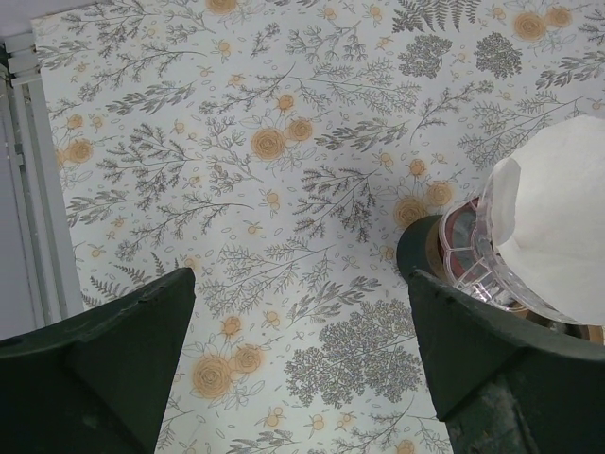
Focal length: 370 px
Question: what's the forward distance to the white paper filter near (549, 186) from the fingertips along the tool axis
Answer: It's 3.0 inches.

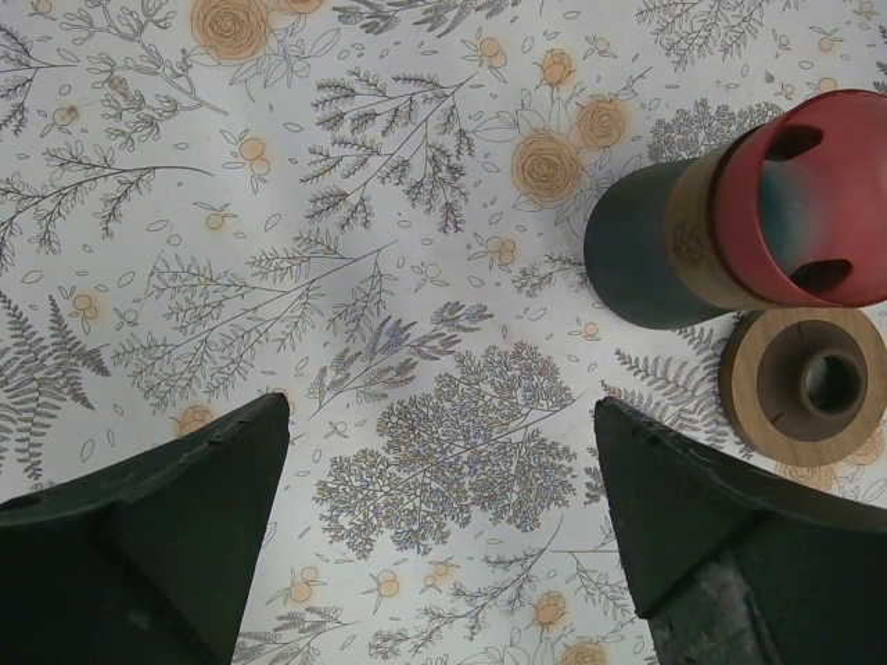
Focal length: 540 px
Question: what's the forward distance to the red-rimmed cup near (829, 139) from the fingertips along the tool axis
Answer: It's 4.2 inches.

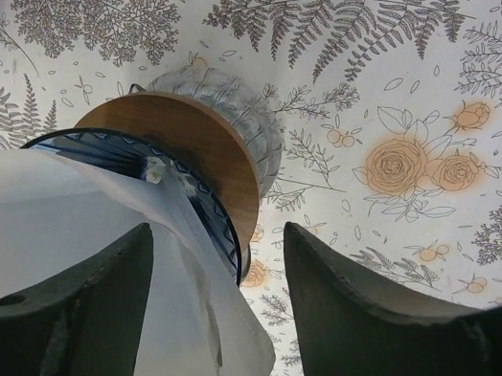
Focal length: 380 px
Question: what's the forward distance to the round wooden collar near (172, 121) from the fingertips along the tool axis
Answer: It's 1.8 inches.

